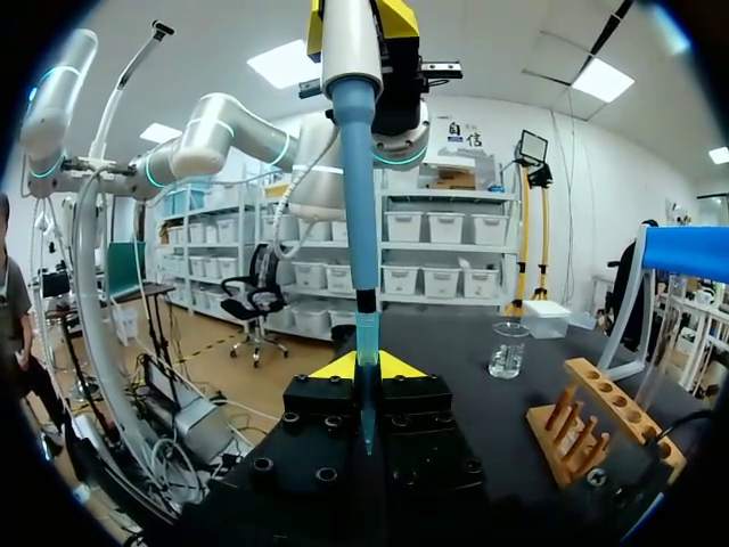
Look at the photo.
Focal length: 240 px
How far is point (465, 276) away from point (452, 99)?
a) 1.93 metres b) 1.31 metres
a) 1.93 metres
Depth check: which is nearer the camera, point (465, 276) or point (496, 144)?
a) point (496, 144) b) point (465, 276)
b) point (465, 276)
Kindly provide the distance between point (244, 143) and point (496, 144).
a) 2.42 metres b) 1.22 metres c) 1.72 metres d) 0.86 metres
a) 2.42 metres
